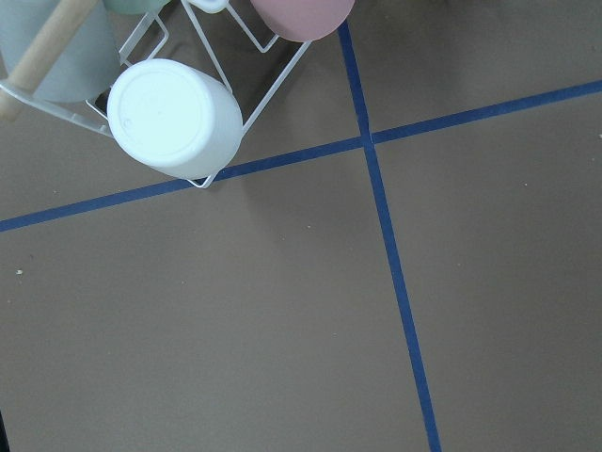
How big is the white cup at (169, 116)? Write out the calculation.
True size ≈ 7.5 cm
Endpoints: (112, 89), (237, 148)
Size in the image = √((237 - 112)² + (148 - 89)²) = 138 px
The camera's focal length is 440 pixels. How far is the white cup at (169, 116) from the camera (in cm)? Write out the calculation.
Depth = focal length × true size / size in the image = 440 × 7.5 / 138 = 23.9 cm
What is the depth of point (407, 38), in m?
0.379
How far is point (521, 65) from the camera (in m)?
0.374
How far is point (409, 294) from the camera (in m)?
0.387
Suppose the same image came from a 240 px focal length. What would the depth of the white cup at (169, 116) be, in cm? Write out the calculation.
Depth = focal length × true size / size in the image = 240 × 7.5 / 138 = 13.0 cm
